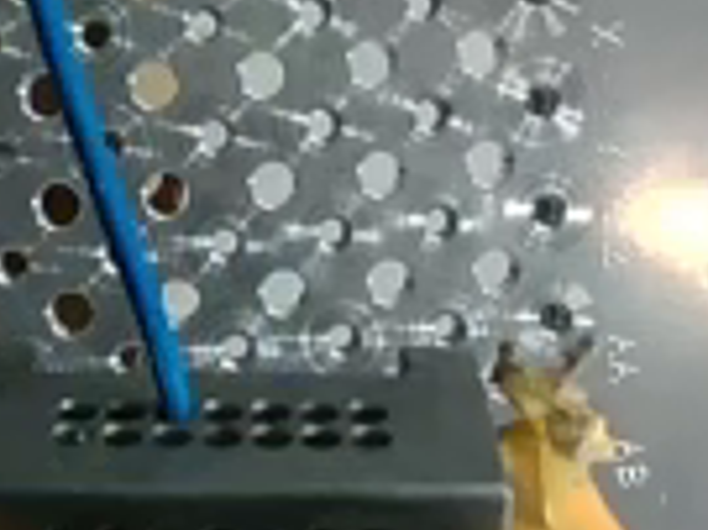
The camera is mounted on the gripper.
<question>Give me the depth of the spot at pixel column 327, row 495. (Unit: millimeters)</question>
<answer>About 119 mm.</answer>
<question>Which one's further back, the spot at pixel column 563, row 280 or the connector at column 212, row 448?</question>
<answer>The spot at pixel column 563, row 280.</answer>
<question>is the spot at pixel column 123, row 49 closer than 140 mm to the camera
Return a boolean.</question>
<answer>False</answer>
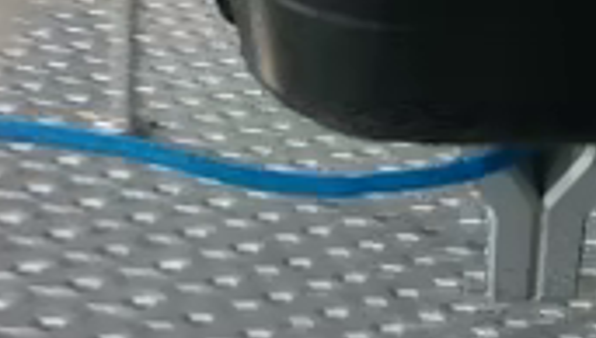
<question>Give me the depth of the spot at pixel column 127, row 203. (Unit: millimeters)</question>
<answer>About 402 mm.</answer>
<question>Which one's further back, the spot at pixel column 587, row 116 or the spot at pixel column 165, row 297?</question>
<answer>The spot at pixel column 165, row 297.</answer>
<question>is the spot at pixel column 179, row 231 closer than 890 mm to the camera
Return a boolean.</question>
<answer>True</answer>
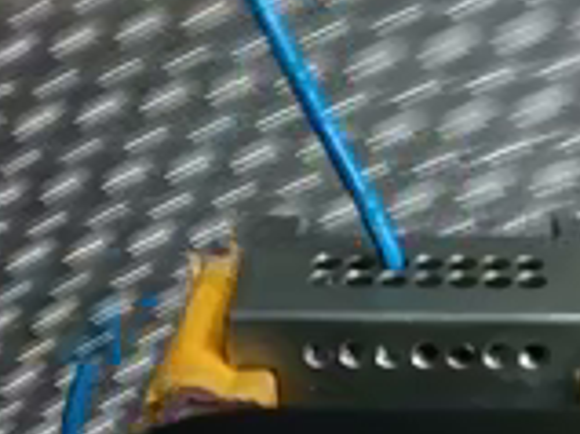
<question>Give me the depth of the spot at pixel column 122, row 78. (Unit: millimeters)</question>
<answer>About 328 mm.</answer>
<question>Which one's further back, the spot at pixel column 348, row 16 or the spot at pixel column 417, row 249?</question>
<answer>The spot at pixel column 348, row 16.</answer>
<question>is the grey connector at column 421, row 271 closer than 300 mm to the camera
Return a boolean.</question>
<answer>True</answer>
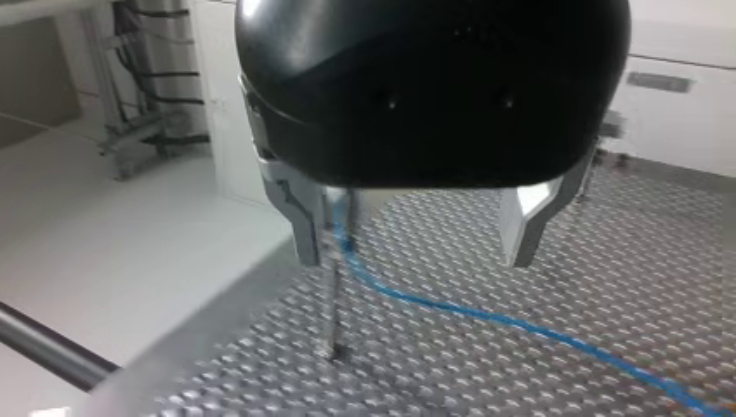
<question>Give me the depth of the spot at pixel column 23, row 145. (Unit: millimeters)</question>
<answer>About 2310 mm.</answer>
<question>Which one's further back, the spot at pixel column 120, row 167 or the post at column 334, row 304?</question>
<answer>The spot at pixel column 120, row 167.</answer>
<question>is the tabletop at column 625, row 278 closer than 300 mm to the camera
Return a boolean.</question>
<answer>False</answer>
